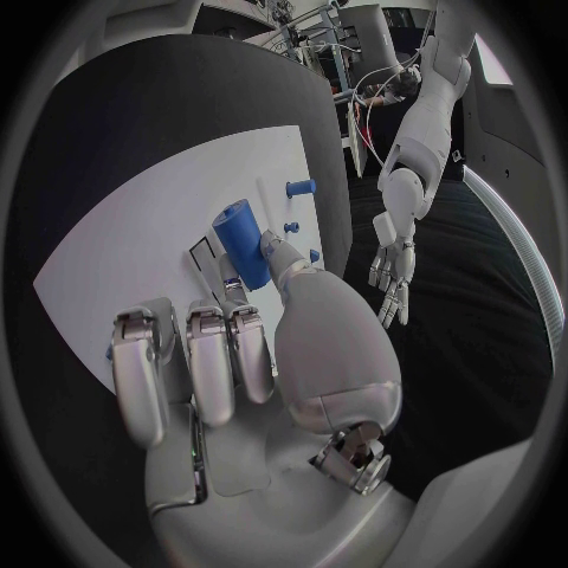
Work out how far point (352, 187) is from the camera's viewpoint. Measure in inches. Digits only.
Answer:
72.7
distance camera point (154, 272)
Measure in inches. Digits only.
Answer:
4.1
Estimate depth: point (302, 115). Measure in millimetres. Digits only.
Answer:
265
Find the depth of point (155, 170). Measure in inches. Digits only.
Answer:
3.7
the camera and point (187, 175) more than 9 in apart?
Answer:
no
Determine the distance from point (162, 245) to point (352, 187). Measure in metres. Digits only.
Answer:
2.270
